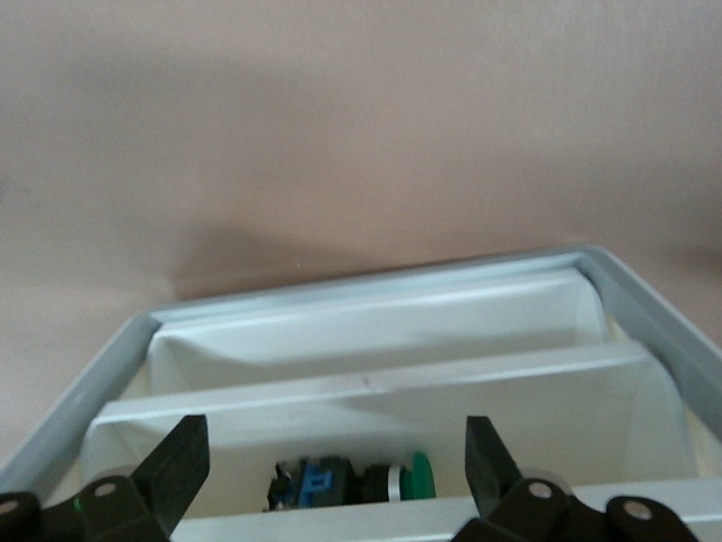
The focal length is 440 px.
the grey-rimmed drawer at x=373, y=287 forward separation from the jaw tips along the gripper's axis:
9.2 cm
in-plane offset from the gripper's centerline to the grey-rimmed drawer at x=373, y=287:
right by 1.6 cm and up by 4.8 cm
gripper move toward the green-capped push-button at x=355, y=480:
right by 0.6 cm, down by 3.9 cm and forward by 4.0 cm
